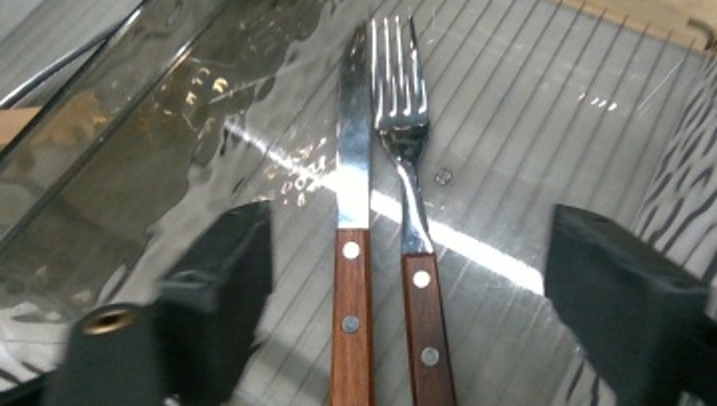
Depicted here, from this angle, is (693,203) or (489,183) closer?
(693,203)

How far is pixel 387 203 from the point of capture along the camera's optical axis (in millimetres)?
183

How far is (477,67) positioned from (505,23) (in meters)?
0.03

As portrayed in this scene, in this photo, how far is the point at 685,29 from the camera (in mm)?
192

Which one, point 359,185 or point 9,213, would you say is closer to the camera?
point 9,213

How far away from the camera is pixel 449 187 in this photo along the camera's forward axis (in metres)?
0.18

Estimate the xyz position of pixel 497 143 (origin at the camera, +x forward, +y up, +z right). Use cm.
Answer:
(18.7, 2.6, 6.0)

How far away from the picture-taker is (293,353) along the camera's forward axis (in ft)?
0.54

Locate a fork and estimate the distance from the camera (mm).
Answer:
[413, 229], 174 mm

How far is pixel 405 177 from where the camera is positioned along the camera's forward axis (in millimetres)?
184

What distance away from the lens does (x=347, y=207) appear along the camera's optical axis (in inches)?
6.97

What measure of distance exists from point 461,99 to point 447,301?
91 mm

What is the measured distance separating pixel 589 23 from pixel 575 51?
0.02 meters

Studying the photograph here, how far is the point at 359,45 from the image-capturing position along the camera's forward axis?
21.0 cm

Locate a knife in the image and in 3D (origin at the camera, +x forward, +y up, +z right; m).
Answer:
(355, 219), at (0.174, -0.006, -0.001)

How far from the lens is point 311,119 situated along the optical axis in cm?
20.0

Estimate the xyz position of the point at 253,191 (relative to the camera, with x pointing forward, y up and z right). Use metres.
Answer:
(0.190, 0.005, -0.046)

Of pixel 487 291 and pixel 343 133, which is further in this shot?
pixel 343 133

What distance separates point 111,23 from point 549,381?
10.73 inches
